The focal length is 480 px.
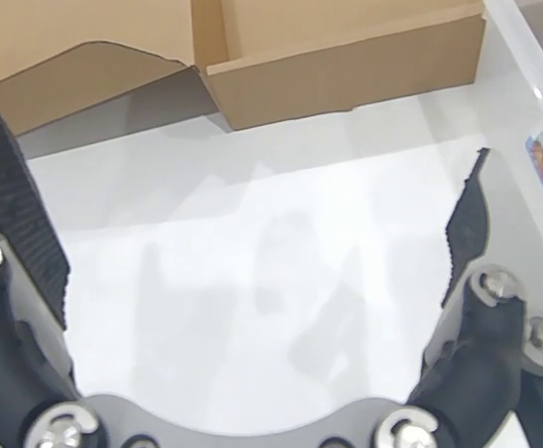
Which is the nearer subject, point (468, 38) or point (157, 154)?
point (468, 38)

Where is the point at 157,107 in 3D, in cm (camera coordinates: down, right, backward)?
(-7.4, -7.3, -29.8)

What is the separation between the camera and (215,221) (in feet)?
0.898

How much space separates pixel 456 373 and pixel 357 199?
19.2 centimetres

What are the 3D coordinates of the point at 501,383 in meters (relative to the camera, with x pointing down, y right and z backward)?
(0.024, 0.034, -0.080)

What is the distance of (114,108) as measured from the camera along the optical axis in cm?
30.2

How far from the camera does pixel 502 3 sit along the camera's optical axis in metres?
0.200

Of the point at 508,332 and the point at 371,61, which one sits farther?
the point at 371,61

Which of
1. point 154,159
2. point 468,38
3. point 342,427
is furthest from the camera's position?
point 154,159

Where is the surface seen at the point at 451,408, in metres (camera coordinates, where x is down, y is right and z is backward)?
(0.026, 0.025, -0.076)

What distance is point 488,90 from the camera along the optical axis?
24.9cm

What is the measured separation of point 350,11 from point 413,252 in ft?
0.543

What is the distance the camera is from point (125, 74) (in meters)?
0.224

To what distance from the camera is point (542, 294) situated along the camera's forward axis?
0.095 metres

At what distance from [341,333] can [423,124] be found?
0.123 m

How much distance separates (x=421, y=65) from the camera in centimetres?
25.2

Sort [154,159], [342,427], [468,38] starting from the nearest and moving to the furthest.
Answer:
[342,427] < [468,38] < [154,159]

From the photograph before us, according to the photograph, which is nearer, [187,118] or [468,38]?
[468,38]

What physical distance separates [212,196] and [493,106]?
0.509 feet

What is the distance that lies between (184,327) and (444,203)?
15.1 cm

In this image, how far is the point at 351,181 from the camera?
27.1 centimetres

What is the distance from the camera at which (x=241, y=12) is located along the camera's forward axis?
32.0 cm

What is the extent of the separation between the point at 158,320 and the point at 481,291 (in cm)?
20.0
